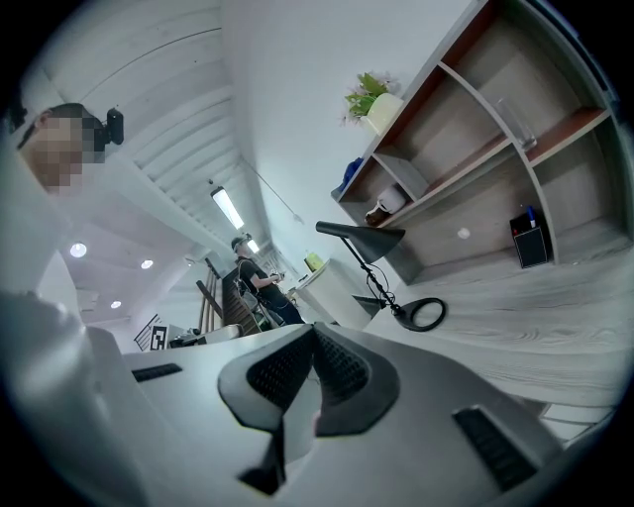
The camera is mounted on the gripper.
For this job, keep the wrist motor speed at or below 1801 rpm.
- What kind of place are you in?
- I am in an indoor room with white walls and wooden shelving.
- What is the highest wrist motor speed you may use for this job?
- The highest wrist motor speed allowed is 1801 rpm.
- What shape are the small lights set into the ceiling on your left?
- Small and round
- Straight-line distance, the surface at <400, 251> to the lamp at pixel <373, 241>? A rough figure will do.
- roughly 41 cm
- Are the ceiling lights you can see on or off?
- The ceiling lights are on.
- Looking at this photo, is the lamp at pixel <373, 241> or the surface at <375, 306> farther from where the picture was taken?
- the surface at <375, 306>
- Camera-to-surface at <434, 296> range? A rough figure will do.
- roughly 48 cm
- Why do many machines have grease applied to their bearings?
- Grease reduces friction and wear between the moving parts.
